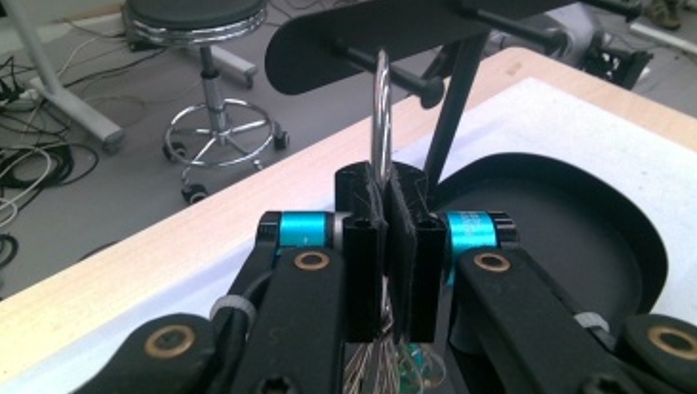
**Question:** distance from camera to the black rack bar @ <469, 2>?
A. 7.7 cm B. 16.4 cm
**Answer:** B.

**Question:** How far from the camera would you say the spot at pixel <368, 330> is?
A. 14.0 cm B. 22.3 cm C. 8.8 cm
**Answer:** C.

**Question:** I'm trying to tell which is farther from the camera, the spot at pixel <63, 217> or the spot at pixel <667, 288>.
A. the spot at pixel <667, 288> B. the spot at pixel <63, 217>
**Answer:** B.

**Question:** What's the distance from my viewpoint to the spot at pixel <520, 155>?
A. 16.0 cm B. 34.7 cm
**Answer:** B.

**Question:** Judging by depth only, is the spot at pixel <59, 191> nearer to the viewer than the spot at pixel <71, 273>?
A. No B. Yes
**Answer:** A.

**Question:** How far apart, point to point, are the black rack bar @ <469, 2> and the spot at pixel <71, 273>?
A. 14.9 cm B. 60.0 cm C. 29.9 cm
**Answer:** C.

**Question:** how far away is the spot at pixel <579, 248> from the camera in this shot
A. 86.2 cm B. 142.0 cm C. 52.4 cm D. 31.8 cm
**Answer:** D.

